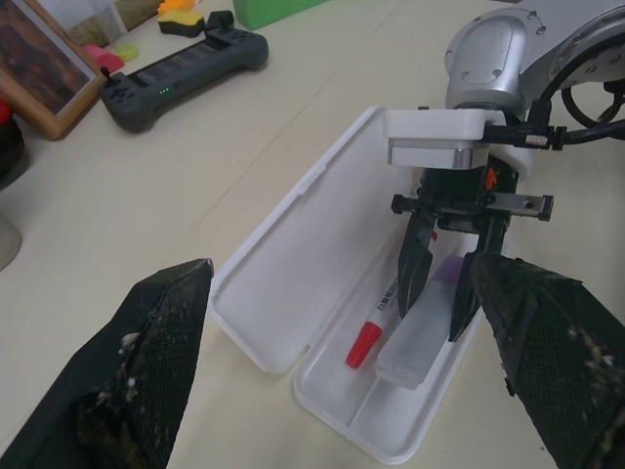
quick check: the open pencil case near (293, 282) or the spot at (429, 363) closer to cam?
spot at (429, 363)
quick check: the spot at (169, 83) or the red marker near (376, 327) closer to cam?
red marker near (376, 327)
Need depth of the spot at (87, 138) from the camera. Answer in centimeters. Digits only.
46.1
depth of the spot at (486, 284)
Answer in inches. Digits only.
3.7
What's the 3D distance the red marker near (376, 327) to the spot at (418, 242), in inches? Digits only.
2.7
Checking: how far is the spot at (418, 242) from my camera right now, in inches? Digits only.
9.7
